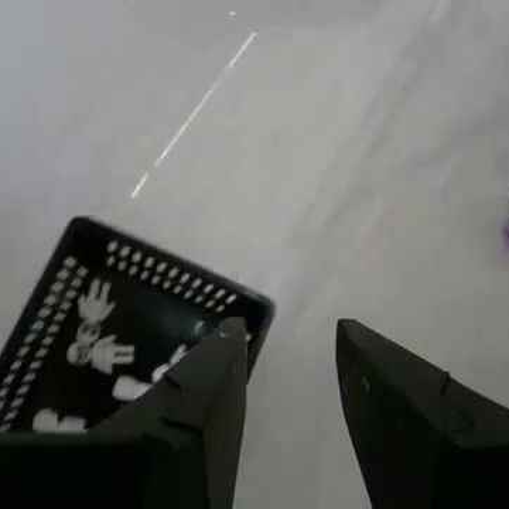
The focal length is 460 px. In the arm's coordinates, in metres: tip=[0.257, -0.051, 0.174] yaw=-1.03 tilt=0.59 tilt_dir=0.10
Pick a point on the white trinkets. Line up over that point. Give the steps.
White trinkets: at (101, 347)
Going straight down, the gripper lands at: (188, 342)
Error right in the picture ≈ -0.050 m
Error up in the picture ≈ -0.002 m
Picture right, in the arm's axes = (cos(yaw), sin(yaw)) = (cos(-1.03), sin(-1.03)) = (0.515, -0.857)
Picture up, in the arm's axes = (-sin(yaw), cos(yaw)) = (0.857, 0.515)
Move = error right × picture right + error up × picture up = -0.050 × (0.515, -0.857) + (-0.002) × (0.857, 0.515) = (-0.027, 0.042) m
Goal = tip + move = (0.257, -0.051) + (-0.027, 0.042) = (0.230, -0.009) m
Length of the move = √((-0.027)² + 0.042²) = 0.050 m
Lined up before moving (within 0.02 m)? 0.050 ≥ 0.02, so no
